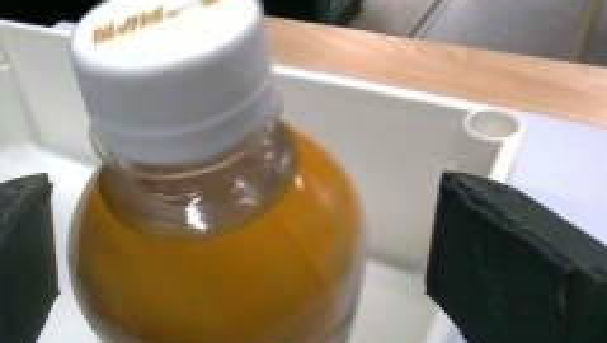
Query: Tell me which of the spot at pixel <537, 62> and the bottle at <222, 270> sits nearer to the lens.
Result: bottle at <222, 270>
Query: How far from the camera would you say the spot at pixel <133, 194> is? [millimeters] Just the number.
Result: 74
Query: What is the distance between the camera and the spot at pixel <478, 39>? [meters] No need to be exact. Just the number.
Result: 1.78
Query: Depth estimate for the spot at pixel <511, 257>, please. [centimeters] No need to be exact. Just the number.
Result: 8
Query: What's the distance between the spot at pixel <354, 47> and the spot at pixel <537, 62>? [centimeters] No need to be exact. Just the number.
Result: 13
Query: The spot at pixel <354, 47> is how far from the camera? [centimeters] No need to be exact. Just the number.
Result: 44
